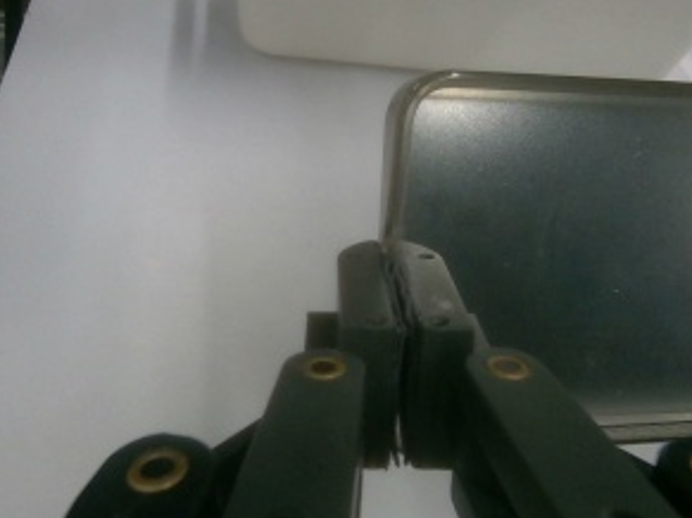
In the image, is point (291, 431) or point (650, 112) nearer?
point (291, 431)

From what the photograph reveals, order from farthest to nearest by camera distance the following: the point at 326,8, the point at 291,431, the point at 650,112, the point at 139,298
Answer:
the point at 326,8
the point at 139,298
the point at 650,112
the point at 291,431

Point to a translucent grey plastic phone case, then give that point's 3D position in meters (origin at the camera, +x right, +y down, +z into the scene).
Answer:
(605, 238), at (0.076, -0.006, 0.153)

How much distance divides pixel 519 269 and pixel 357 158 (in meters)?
0.128

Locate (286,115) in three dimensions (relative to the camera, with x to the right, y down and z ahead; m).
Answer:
(-0.030, -0.074, 0.262)

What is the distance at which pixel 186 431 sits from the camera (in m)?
0.176

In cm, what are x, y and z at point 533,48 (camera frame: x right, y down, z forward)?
(10.4, -11.7, 28.4)

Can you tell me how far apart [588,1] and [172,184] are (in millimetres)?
227

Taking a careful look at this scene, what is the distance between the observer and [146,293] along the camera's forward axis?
0.654 ft

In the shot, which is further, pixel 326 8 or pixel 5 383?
pixel 326 8

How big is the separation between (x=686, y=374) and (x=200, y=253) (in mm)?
179

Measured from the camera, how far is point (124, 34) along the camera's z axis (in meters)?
0.273

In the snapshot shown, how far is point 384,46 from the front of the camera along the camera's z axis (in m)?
0.277

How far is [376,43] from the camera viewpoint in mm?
275

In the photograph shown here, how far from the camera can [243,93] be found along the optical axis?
0.264 meters

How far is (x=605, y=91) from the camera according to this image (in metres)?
0.145

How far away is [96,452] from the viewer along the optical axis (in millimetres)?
168
